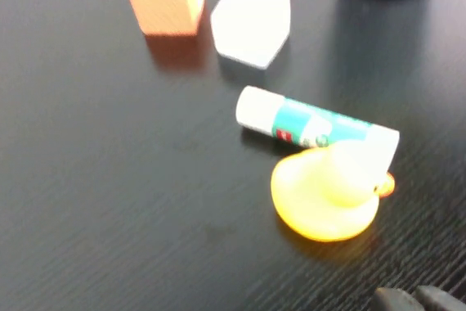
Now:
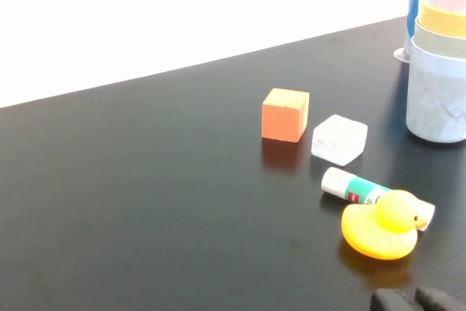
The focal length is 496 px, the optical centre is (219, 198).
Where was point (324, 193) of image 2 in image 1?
[243, 128]
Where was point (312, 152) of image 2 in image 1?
[218, 51]
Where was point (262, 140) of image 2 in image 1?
[146, 39]
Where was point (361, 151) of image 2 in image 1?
[287, 35]
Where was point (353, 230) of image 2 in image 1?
[290, 207]
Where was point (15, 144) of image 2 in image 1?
out of view
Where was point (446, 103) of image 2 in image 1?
out of view
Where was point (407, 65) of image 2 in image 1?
out of view
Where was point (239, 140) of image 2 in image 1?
[113, 45]
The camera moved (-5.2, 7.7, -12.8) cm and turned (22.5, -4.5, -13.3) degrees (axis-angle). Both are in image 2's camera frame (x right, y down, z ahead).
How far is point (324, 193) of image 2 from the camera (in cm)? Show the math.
Match in image 1: (243, 128)
Lens distortion: small
Corrected for the turn = (243, 128) rotated by (-22.5, 4.5, 13.3) degrees = (276, 337)
Parallax in y = 337 - 193 = 144 px
Pixels from centre = 337 - 198 = 139 px
Depth = (focal length * move down - pixels from centre * move ahead) / parallax = (496 * 7.7 - 139 * (-12.8)) / 144 = (3819.2 - (-1779.2)) / 144 = 5598.4 / 144 = 38.9 cm
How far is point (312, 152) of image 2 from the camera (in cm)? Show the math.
Match in image 1: (218, 51)
Lens distortion: small
Corrected for the turn = (218, 51) rotated by (-22.5, 4.5, 13.3) degrees = (267, 256)
Parallax in y = 256 - 152 = 104 px
Pixels from centre = 256 - 198 = 58 px
Depth = (focal length * move down - pixels from centre * move ahead) / parallax = (496 * 7.7 - 58 * (-12.8)) / 104 = (3819.2 - (-742.4)) / 104 = 4561.6 / 104 = 43.9 cm
